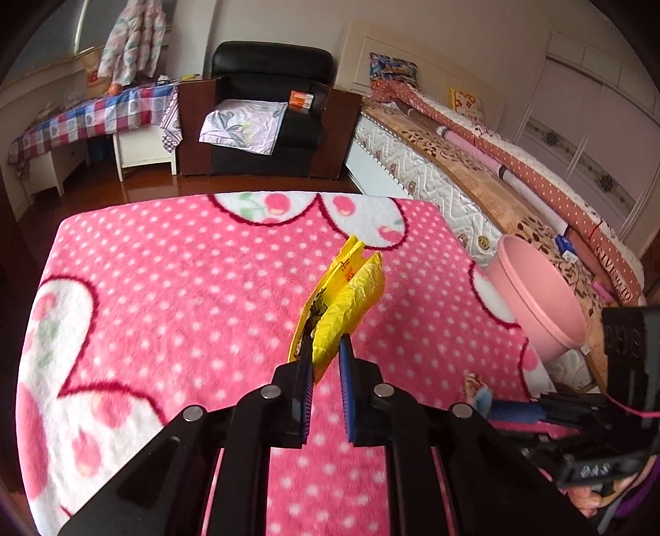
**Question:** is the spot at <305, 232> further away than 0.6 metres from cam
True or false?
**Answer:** False.

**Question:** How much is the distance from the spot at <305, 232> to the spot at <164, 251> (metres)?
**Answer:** Somewhere around 0.142 metres.

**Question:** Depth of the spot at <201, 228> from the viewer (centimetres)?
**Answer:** Roughly 22.5 centimetres.

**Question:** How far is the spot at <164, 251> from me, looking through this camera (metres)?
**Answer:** Close to 0.197 metres.

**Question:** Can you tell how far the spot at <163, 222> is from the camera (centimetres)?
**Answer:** Estimated at 21.4 centimetres.

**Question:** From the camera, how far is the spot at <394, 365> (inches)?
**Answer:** Its depth is about 7.3 inches.

